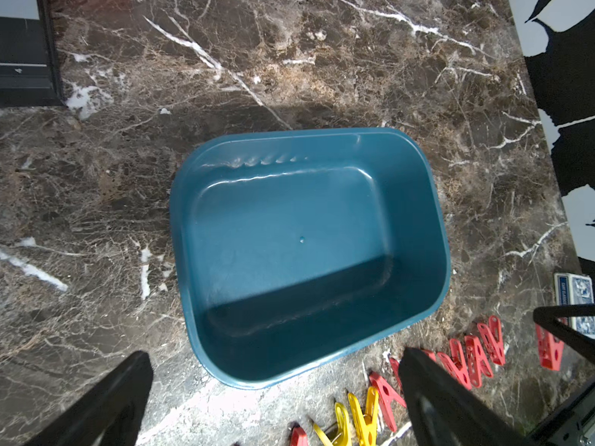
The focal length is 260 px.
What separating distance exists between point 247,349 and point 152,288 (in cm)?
9.2

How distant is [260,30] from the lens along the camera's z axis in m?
0.273

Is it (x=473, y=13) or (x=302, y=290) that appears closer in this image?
(x=302, y=290)

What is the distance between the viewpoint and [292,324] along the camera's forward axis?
24.6cm

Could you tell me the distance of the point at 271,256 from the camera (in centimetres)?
24.8

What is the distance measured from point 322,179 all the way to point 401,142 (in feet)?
0.270

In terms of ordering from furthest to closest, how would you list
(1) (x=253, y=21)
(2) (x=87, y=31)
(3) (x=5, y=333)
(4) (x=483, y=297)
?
(4) (x=483, y=297) > (1) (x=253, y=21) > (2) (x=87, y=31) > (3) (x=5, y=333)

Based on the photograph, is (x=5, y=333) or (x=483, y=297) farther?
(x=483, y=297)

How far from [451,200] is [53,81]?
0.449 metres

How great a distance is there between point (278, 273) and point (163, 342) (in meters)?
0.112

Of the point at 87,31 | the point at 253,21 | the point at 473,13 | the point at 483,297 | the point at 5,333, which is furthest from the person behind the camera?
the point at 473,13

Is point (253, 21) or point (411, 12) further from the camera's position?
point (411, 12)

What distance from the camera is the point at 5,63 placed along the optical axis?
15.0cm

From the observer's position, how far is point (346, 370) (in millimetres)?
277

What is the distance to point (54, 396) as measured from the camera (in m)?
0.168

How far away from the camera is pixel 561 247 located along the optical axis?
49.2 centimetres

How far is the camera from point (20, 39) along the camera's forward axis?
0.154 m

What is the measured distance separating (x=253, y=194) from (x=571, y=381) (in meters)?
0.578

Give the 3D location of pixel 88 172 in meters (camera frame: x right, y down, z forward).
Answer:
(-0.168, -0.039, 0.189)

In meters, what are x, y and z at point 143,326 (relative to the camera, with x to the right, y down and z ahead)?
(-0.124, 0.078, 0.197)

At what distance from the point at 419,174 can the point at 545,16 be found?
0.545m

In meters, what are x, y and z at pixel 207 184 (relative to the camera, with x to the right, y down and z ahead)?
(-0.083, -0.033, 0.226)

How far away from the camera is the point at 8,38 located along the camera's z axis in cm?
15.1
